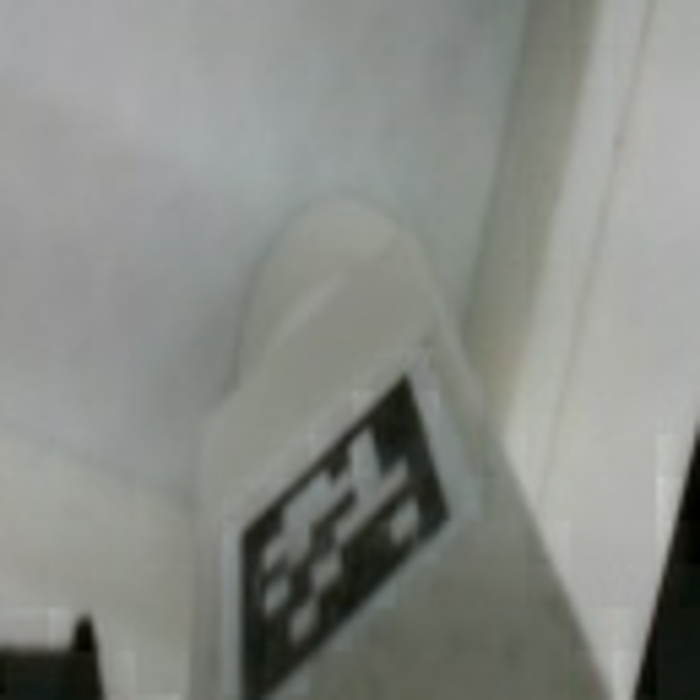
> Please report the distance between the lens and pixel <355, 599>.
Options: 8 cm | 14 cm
8 cm
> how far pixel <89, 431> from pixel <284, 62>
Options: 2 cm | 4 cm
4 cm
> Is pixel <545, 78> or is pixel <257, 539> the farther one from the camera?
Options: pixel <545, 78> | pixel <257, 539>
pixel <545, 78>
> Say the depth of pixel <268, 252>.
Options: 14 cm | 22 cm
14 cm
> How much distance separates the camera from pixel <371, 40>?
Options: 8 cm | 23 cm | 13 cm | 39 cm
13 cm
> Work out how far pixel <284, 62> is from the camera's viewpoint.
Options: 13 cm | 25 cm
13 cm
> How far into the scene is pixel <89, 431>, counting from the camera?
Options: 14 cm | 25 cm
14 cm
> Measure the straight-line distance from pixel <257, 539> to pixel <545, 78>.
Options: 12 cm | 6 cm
6 cm
